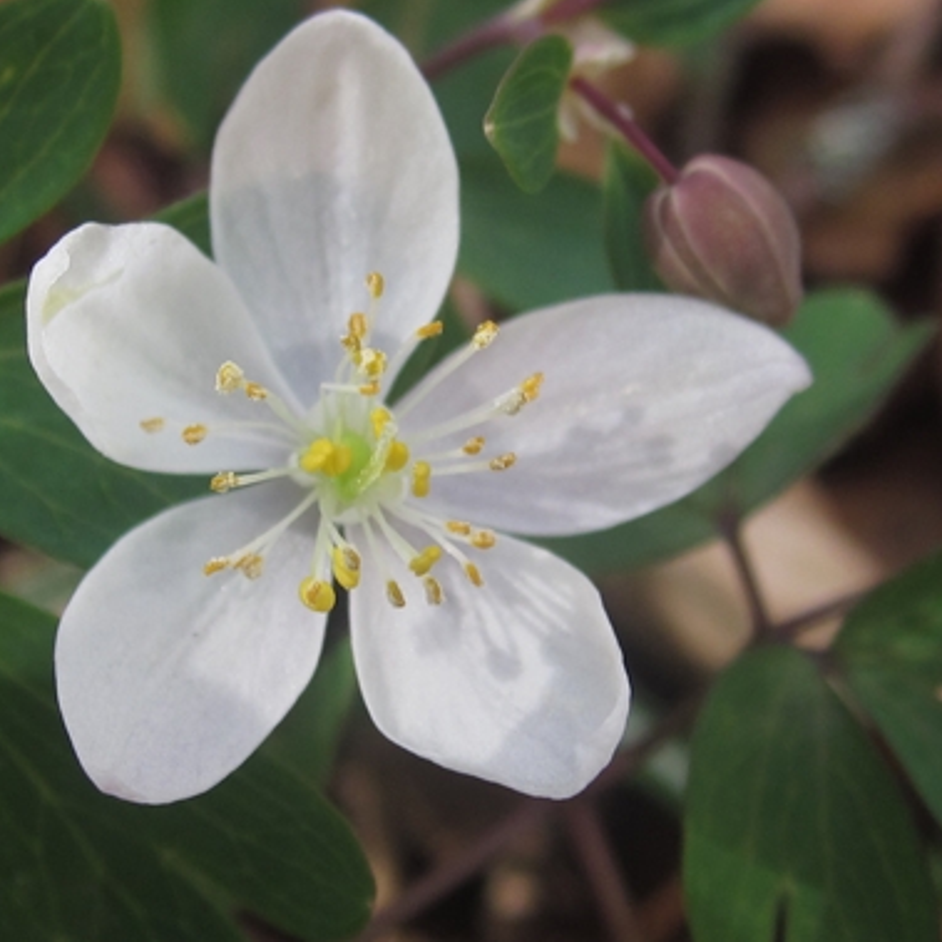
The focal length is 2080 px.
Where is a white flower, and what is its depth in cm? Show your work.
Location: (356, 453)
Endpoints: (297, 36), (416, 751)
Span in pixels = sqrt((416 - 297)**2 + (751 - 36)**2) = 725 px
Real span ~ 1.8 cm
Distance from the camera = focal length * real span / span in pixels = 2080 * 1.8 / 725 = 5.2 cm
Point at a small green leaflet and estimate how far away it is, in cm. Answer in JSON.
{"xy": [530, 113], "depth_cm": 5.1}
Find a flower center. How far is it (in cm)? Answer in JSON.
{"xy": [366, 468], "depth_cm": 5.4}
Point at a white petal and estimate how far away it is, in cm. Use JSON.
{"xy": [610, 408], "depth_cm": 5.3}
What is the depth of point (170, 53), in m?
0.076
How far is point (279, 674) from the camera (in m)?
0.051
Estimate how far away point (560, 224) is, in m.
0.070
